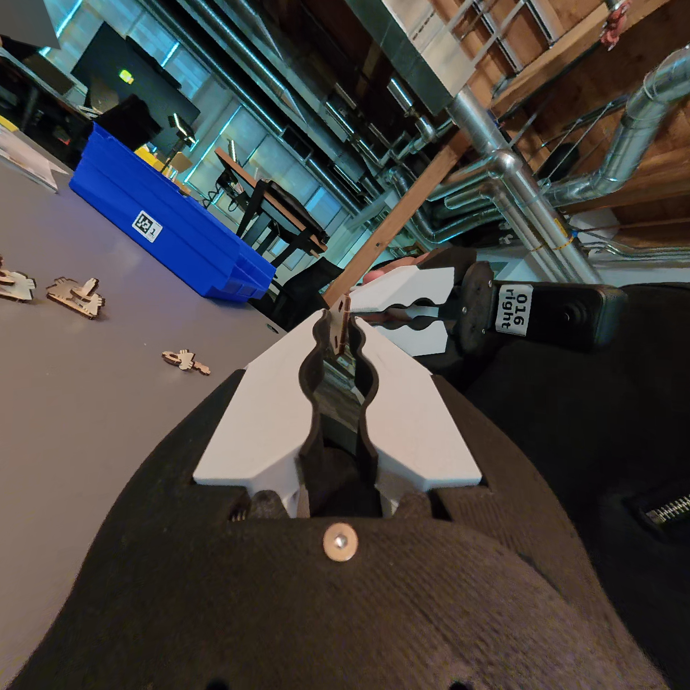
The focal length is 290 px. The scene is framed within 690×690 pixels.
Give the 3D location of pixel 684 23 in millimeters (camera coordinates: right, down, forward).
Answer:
(2034, -1923, 1733)

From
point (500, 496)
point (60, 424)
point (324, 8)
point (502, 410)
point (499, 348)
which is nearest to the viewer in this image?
point (500, 496)

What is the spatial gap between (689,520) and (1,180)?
0.629 m

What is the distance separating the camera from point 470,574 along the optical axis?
0.046 metres

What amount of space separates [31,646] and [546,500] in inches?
5.49

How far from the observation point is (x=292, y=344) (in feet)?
0.356

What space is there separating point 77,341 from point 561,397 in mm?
369

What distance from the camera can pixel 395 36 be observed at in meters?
2.113

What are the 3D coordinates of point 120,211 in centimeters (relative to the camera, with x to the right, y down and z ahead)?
(-34.4, -20.5, 44.4)

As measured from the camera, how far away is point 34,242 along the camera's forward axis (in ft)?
0.813

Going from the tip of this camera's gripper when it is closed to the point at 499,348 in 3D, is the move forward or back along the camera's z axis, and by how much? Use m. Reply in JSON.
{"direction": "forward", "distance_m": 0.189}

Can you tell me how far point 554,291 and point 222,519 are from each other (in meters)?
0.230

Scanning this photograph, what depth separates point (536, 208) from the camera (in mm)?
2364

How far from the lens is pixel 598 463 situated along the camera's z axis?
0.202 m

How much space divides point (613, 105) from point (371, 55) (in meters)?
2.375

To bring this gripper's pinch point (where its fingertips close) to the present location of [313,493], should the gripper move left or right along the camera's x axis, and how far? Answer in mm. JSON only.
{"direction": "left", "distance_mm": 27}

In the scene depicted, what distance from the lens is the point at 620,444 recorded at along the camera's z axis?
0.202m

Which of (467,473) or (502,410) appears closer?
(467,473)

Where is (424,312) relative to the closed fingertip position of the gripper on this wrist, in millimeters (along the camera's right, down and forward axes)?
(61, -11, 68)

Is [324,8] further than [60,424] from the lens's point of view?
Yes

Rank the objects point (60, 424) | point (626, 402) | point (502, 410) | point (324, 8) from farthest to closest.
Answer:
point (324, 8) > point (502, 410) > point (626, 402) > point (60, 424)

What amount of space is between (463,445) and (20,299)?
0.866ft

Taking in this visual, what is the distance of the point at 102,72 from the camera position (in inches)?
175.89

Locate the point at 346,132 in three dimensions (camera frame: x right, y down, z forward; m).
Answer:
(0.023, -3.020, 4.105)

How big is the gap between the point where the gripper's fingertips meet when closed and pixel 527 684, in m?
0.131

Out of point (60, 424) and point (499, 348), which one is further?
point (499, 348)

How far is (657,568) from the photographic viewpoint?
0.155 m
